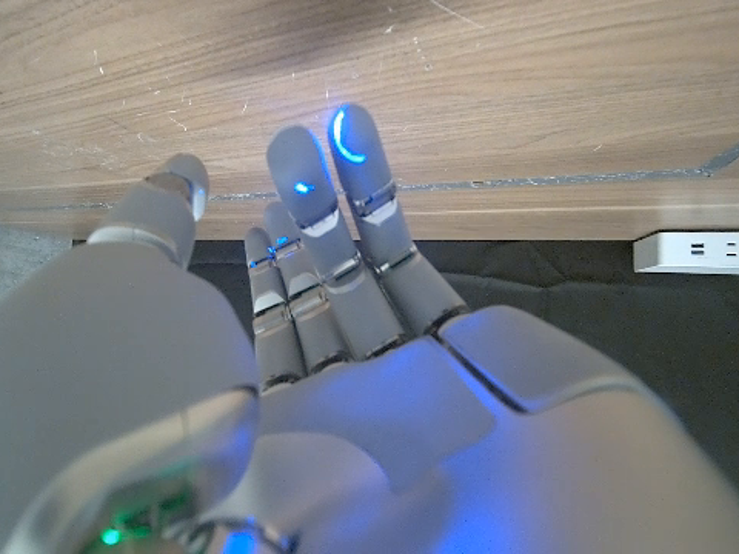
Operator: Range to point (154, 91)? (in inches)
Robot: 9.3 in.
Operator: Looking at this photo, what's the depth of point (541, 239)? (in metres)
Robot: About 0.611 m from the camera.
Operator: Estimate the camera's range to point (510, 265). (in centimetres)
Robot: Approximately 62.7 cm.
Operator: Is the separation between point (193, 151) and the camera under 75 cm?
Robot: yes
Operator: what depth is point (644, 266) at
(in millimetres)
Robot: Its depth is about 567 mm.
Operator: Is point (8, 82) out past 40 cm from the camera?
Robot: no
